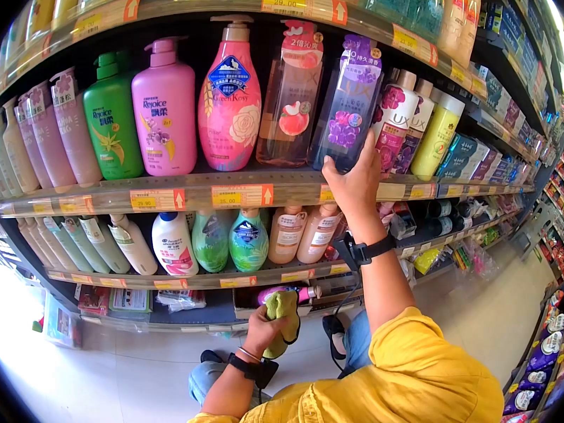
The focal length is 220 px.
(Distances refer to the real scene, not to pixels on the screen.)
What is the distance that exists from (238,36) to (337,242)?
0.357 m

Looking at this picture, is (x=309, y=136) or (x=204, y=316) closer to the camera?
(x=309, y=136)

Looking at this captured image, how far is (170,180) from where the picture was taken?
2.907ft

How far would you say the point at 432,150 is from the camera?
371mm

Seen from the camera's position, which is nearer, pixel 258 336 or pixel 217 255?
pixel 258 336

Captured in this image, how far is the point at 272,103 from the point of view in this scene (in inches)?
11.42

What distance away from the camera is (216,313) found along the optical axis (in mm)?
673

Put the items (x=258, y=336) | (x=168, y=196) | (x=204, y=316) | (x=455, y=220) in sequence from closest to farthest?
(x=168, y=196) → (x=258, y=336) → (x=204, y=316) → (x=455, y=220)

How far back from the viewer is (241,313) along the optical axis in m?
0.606

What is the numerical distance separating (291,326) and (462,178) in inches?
23.76

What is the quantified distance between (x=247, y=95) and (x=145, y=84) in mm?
138

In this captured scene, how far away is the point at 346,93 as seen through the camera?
0.866ft

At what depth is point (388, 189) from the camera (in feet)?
1.333

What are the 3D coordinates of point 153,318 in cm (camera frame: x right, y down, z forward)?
(-47.0, 39.2, 61.6)

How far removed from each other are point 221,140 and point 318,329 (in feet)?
2.869

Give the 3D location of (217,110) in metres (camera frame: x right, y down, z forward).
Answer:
(-0.085, -0.130, 0.251)

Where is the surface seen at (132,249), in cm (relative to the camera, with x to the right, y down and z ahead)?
(-31.4, 8.2, 37.1)

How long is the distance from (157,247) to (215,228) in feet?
0.437

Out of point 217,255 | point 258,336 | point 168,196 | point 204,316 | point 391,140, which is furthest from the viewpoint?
point 204,316

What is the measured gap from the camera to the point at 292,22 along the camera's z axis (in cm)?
20.1

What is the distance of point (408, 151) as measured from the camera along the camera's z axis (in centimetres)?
37.4

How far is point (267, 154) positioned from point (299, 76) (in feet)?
0.472
